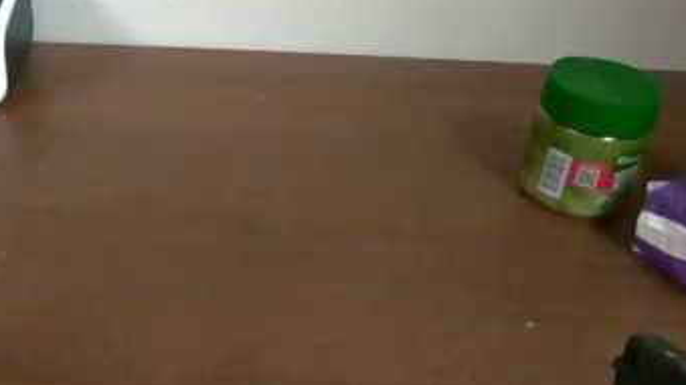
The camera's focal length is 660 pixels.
Q: Would you say pixel (207, 33) sits under 50 inches away from the camera?
A: Yes
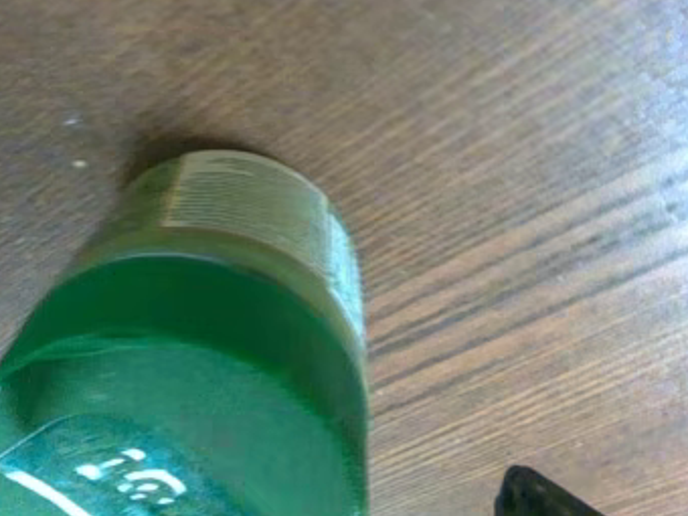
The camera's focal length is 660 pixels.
Q: Would you say pixel (108, 23) sits under 2.7 inches away from the camera?
A: No
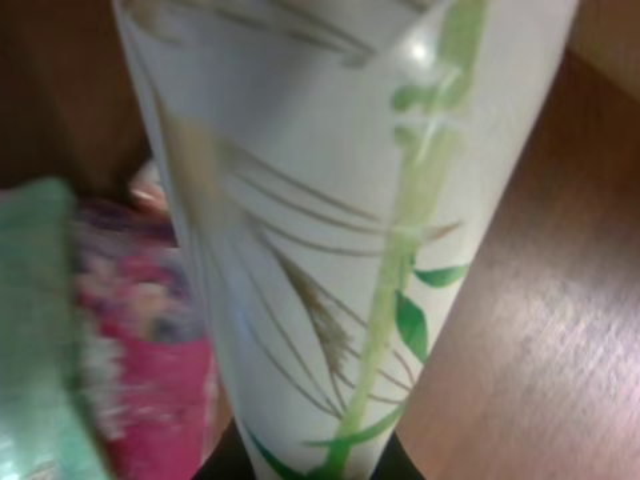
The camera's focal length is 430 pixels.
Q: Would you say pixel (162, 368) sits under 10 inches away from the camera?
A: Yes
